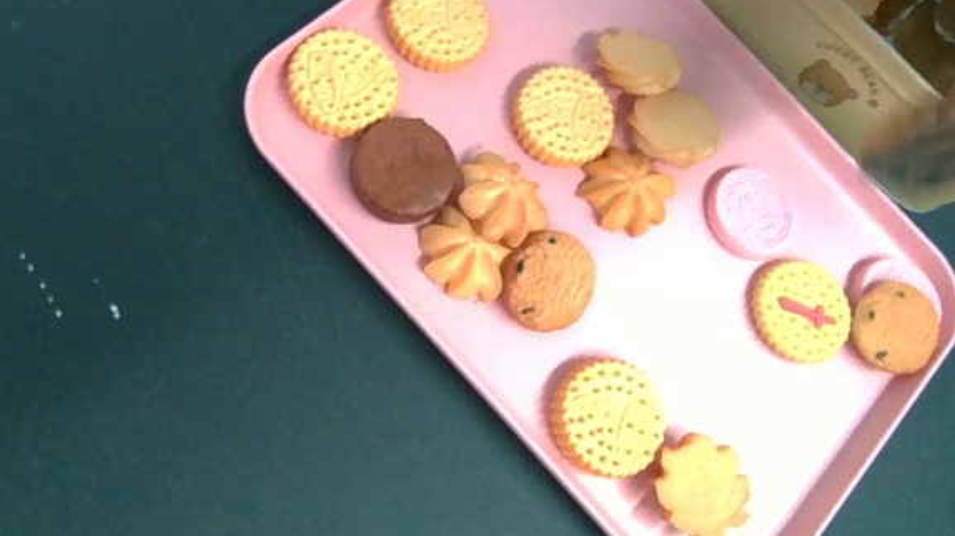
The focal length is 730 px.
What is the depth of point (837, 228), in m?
0.351
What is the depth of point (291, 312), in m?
0.292
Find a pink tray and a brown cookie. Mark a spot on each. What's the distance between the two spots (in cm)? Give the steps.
Pink tray: at (807, 418), depth ≈ 32.3 cm
Brown cookie: at (895, 313), depth ≈ 33.1 cm
Offset across the image ≈ 6.5 cm
Depth offset = 33.1 - 32.3 = 0.8 cm
Total distance = √(offset across the image² + depth offset²) = √(6.5² + 0.8²) = 6.5 cm
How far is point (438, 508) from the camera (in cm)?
28.4
